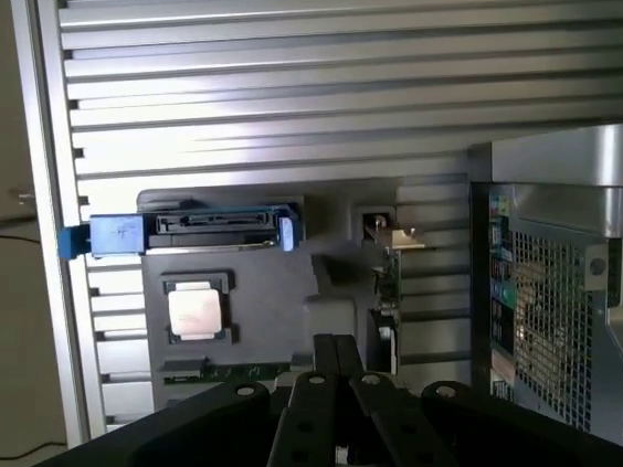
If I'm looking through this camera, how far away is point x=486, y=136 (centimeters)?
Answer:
36.9 cm.
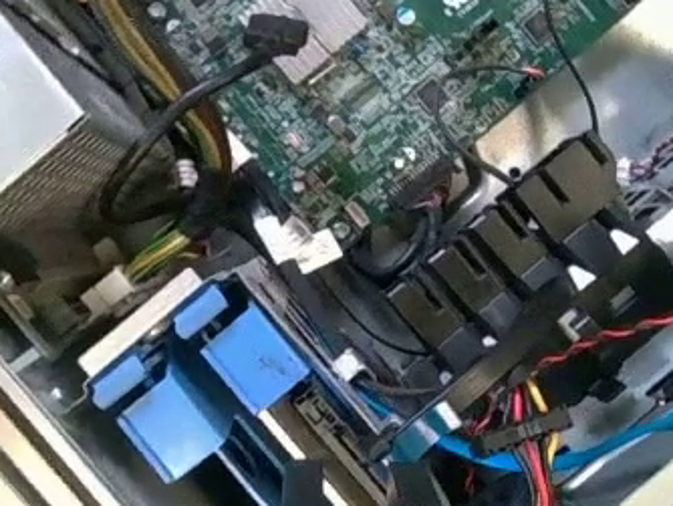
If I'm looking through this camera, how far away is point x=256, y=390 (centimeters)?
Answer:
23.4 cm.
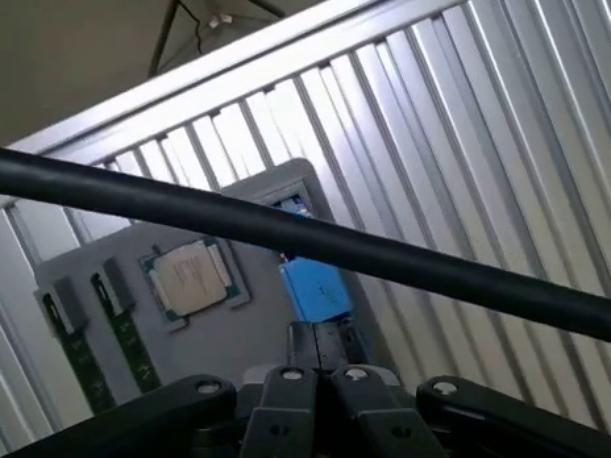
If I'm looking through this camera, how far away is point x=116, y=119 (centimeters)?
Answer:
34.3 cm.
